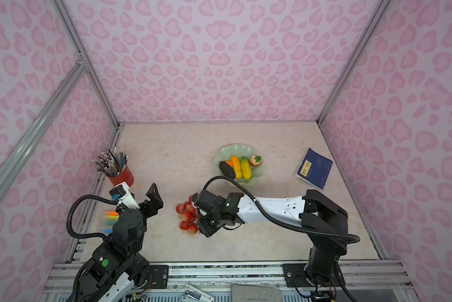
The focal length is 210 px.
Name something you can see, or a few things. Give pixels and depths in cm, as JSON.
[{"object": "dark fake avocado", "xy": [224, 167], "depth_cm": 99.0}, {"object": "red fake strawberry", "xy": [255, 160], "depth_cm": 96.4}, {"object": "blue notebook", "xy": [315, 168], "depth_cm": 102.5}]
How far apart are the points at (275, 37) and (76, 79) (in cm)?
84.0
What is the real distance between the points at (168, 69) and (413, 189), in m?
1.060
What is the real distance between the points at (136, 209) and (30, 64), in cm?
59.5
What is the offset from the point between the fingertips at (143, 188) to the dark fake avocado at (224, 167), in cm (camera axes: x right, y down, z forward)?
29.9, -4.3, 25.4
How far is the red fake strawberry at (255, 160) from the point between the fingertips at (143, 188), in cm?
49.9
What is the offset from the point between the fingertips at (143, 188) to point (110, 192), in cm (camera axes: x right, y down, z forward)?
-5.1, -2.1, -13.6
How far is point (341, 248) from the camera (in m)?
0.450
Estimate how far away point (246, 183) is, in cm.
93.9
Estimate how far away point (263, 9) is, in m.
0.838
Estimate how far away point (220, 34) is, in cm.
90.9
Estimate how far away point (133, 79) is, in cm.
105.5
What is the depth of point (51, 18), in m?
0.780
